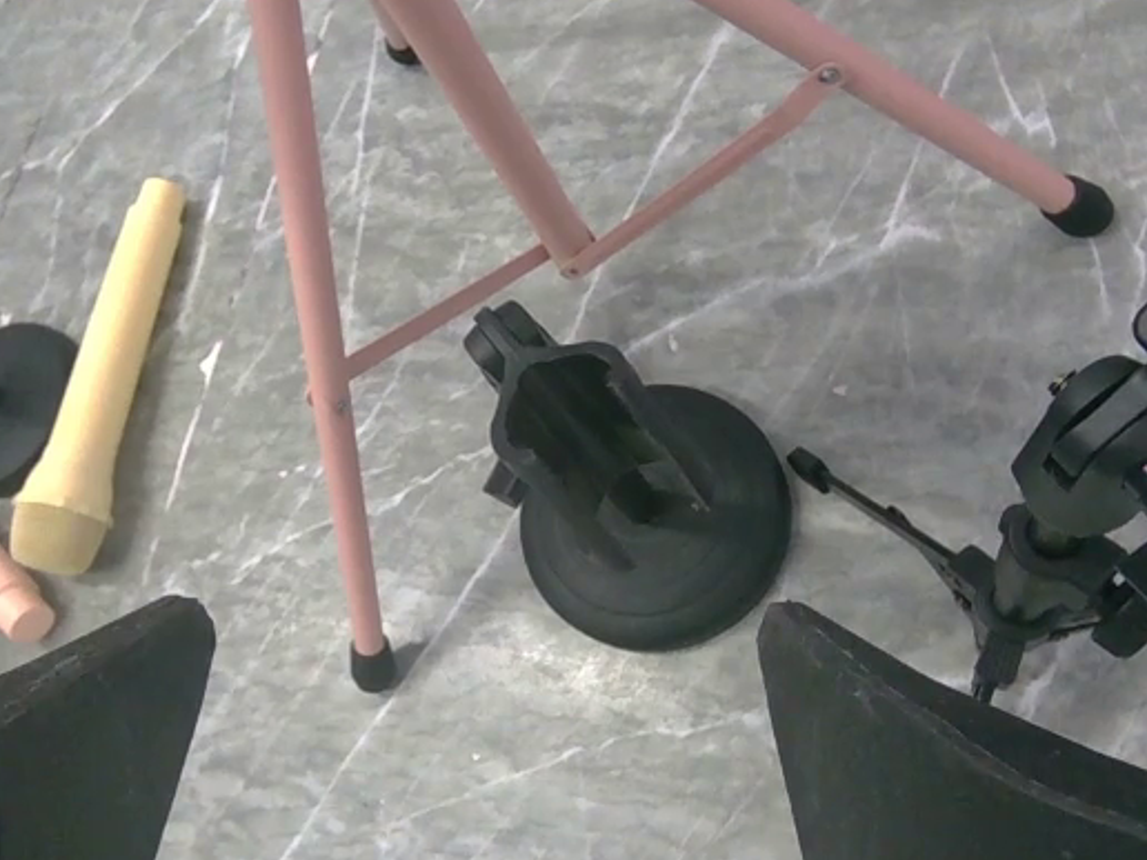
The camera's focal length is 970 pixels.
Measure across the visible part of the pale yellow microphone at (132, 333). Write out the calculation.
Real size ≈ 22.8 cm
Endpoints: (40, 569), (183, 203)
Apparent size = √((183 - 40)² + (569 - 203)²) = 393 px
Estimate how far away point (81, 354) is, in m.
0.53
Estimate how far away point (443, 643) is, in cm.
43.6
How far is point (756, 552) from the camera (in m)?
0.38
